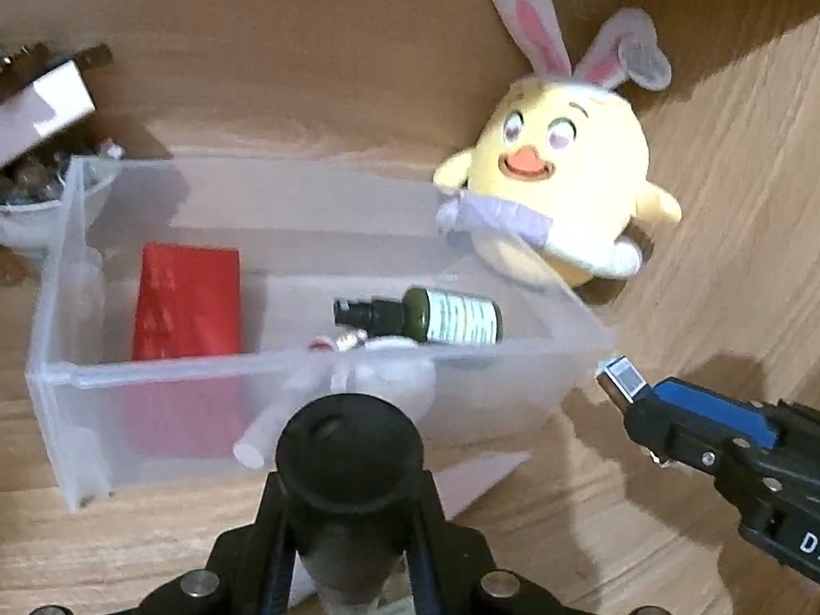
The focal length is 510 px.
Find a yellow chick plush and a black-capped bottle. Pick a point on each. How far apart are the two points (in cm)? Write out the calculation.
Yellow chick plush: pixel (557, 164), depth ≈ 33.7 cm
Black-capped bottle: pixel (428, 314), depth ≈ 27.2 cm
Offset in the image plane ≈ 16.3 cm
Depth offset = 33.7 − 27.2 = 6.5 cm
Distance = √(offset in the image plane² + depth offset²) = √(16.3² + 6.5²) = 17.5 cm
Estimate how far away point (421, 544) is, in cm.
8.9
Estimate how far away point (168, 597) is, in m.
0.07
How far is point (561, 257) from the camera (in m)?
0.34
